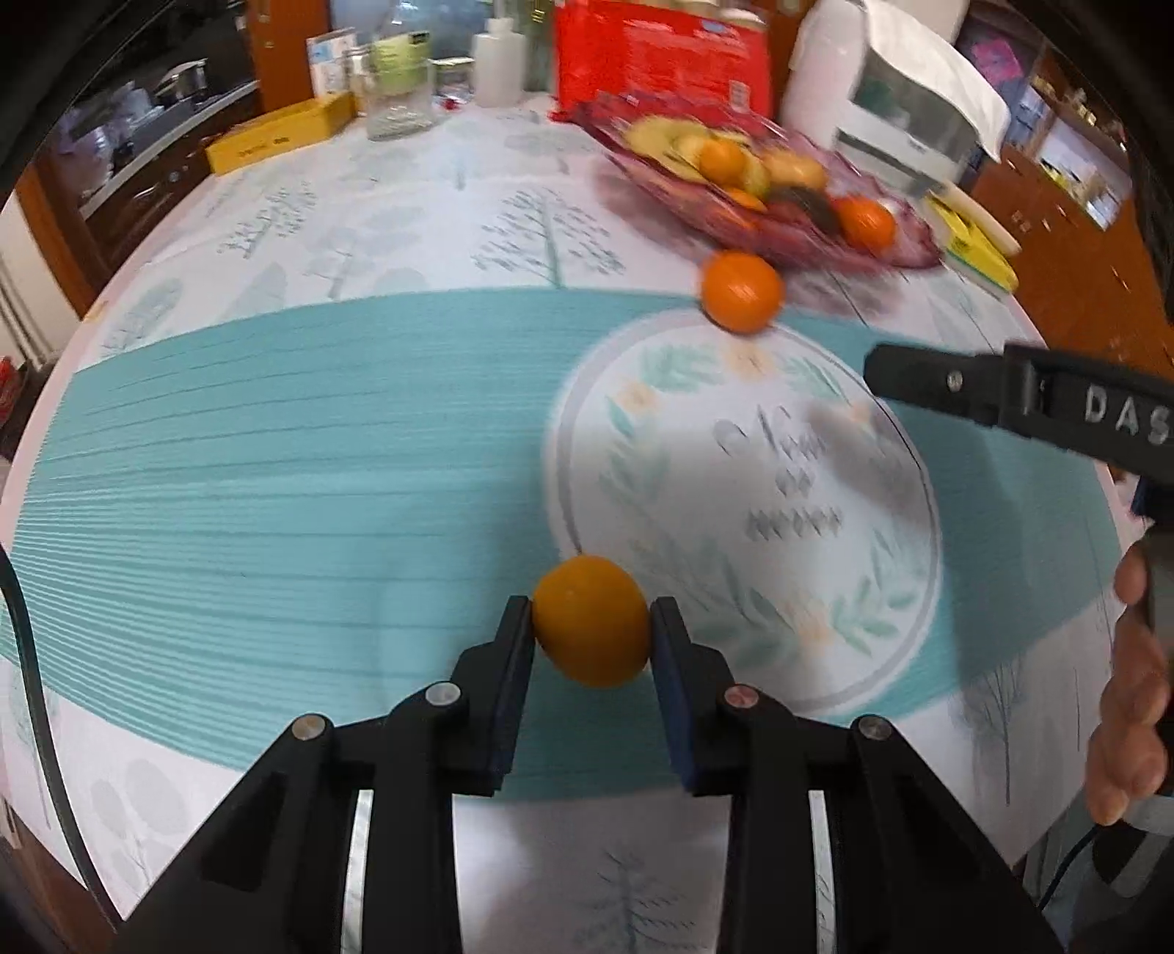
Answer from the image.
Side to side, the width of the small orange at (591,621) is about 30 mm.
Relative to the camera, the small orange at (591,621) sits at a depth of 109 mm.
